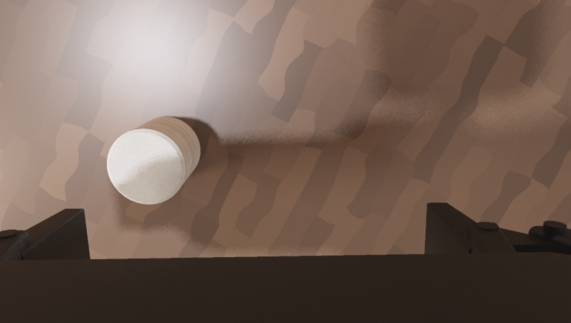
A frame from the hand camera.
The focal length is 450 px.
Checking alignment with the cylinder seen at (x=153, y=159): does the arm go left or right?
Left, no doubt.
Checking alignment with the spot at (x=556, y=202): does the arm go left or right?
Right, no doubt.
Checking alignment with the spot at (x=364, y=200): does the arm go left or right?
Right, no doubt.
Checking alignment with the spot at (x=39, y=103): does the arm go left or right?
Left, no doubt.
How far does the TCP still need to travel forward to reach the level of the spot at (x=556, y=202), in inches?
1.9 inches.
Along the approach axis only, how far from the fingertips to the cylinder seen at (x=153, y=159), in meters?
That'd be 0.019 meters.
